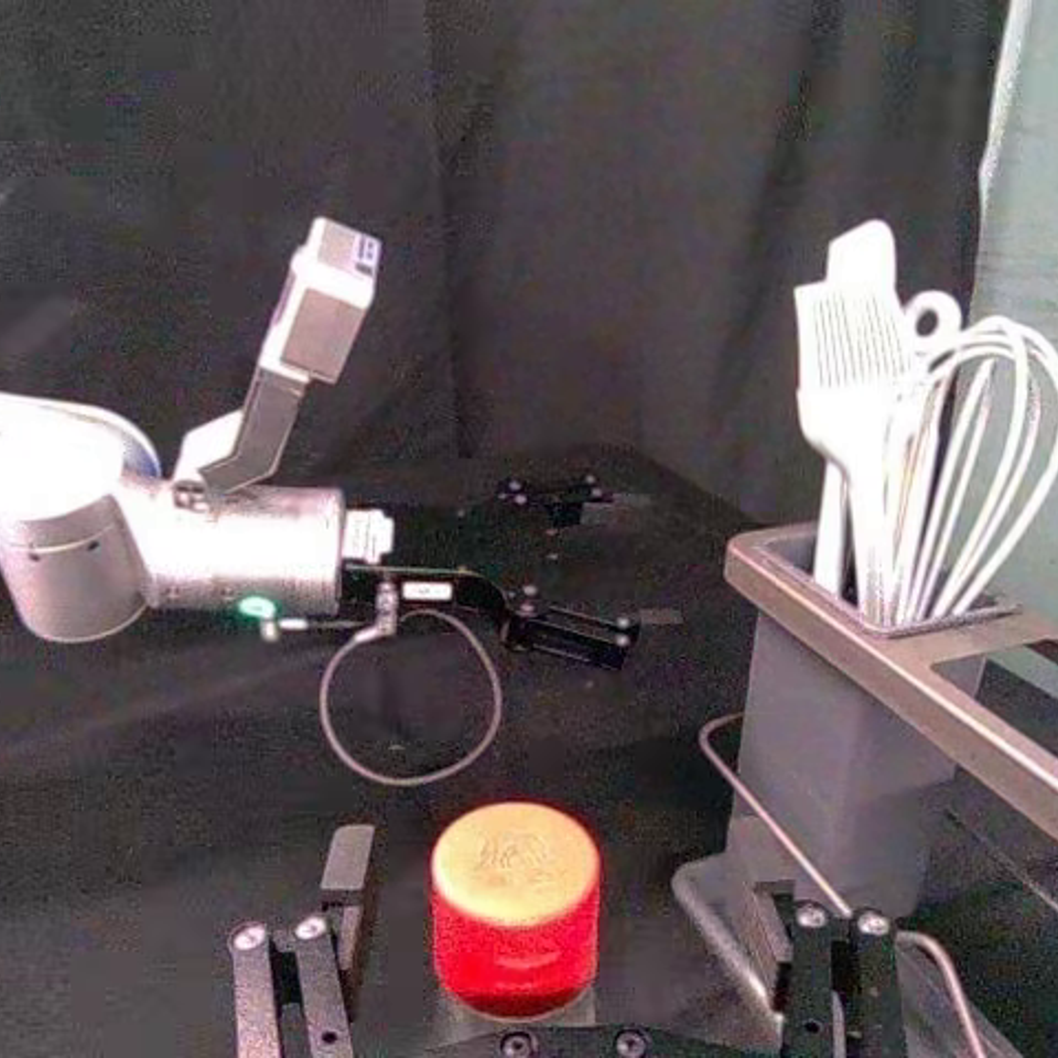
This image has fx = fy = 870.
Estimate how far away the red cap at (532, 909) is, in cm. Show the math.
Actual size ≈ 2.8 cm
Edge pixels: (430, 909), (598, 909)
Apparent size = 598 - 430 = 168 px
Depth = focal length · actual size / apparent size = 870 · 2.8 / 168 = 14.5 cm
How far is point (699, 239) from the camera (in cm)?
79.4
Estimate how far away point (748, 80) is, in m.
0.74
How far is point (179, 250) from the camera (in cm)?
69.2
